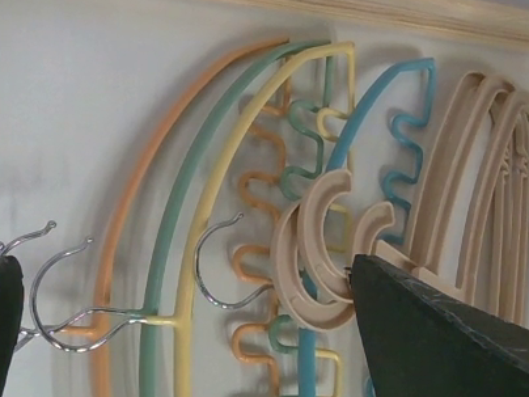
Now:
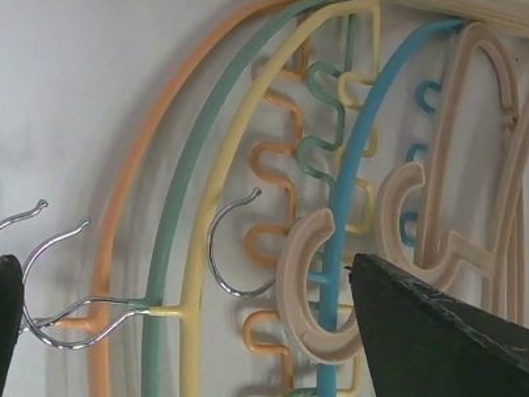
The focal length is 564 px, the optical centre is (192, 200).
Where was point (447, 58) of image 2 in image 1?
[415, 97]
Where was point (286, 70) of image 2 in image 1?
[269, 106]
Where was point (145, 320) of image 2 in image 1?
[143, 328]
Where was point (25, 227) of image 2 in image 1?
[36, 245]
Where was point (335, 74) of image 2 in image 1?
[314, 109]
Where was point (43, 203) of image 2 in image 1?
[52, 224]
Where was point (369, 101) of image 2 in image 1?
[345, 133]
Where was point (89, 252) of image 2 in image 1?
[92, 267]
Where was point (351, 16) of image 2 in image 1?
[328, 58]
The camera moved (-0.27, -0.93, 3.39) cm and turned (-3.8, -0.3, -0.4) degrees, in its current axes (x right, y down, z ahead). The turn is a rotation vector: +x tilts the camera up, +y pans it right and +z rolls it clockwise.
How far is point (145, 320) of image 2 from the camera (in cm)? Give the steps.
Same point in image 1: (143, 328)
Lens distortion: small
Corrected for the turn = (143, 328) rotated by (3.8, 0.3, 0.4) degrees = (146, 289)
Disparity in y = 289 − 320 = -31 px
Pixels from centre = 289 − 200 = 89 px
Depth = (focal length × move down − pixels from centre × move ahead) / disparity = (564 × (-0.93) − 89 × 3.39) / (-31) = (-524.52 − 301.71) / (-31) = -826.23 / (-31) = 26.7 cm
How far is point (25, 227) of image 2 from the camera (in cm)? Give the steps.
Same point in image 1: (36, 245)
Lens distortion: small
Corrected for the turn = (36, 245) rotated by (3.8, 0.3, 0.4) degrees = (39, 206)
Disparity in y = 206 − 227 = -21 px
Pixels from centre = 206 − 200 = 6 px
Depth = (focal length × move down − pixels from centre × move ahead) / disparity = (564 × (-0.93) − 6 × 3.39) / (-21) = (-524.52 − 20.34) / (-21) = -544.86 / (-21) = 25.9 cm
